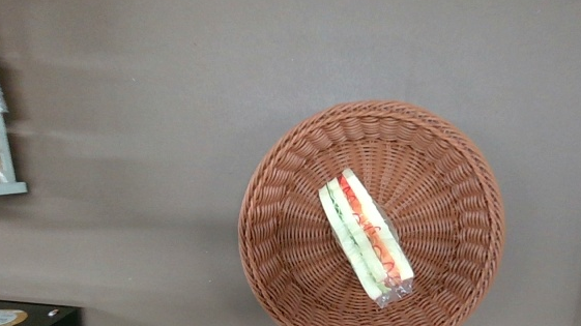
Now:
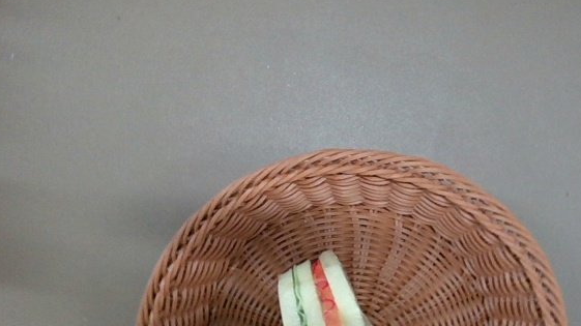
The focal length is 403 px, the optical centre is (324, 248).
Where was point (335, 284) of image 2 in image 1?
[354, 186]
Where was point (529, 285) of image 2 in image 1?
[472, 169]
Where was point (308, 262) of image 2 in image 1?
[335, 178]
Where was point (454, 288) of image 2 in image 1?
[430, 183]
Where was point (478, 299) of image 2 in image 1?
[447, 189]
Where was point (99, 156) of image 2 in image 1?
[194, 134]
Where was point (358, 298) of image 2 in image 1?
[370, 194]
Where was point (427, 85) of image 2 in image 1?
[394, 55]
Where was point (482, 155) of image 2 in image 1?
[436, 95]
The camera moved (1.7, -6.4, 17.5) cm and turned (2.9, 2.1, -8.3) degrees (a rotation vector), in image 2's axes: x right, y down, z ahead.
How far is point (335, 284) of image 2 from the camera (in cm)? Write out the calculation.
Match in image 1: (354, 186)
Lens distortion: small
Without the rotation = (354, 186) rotated by (-2.9, -2.1, 8.3) degrees = (346, 211)
Parallax in y = 211 - 284 = -73 px
Pixels from centre = 211 - 248 = -37 px
Depth = (focal length * move down - pixels from centre * move ahead) / parallax = (403 * (-6.4) - (-37) * 17.5) / (-73) = (-2579.2 - (-647.5)) / (-73) = -1931.7 / (-73) = 26.5 cm
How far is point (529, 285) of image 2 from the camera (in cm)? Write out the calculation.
Match in image 1: (472, 169)
Lens distortion: small
Without the rotation = (472, 169) rotated by (-2.9, -2.1, 8.3) degrees = (463, 211)
Parallax in y = 211 - 285 = -74 px
Pixels from centre = 211 - 248 = -37 px
Depth = (focal length * move down - pixels from centre * move ahead) / parallax = (403 * (-6.4) - (-37) * 17.5) / (-74) = (-2579.2 - (-647.5)) / (-74) = -1931.7 / (-74) = 26.1 cm
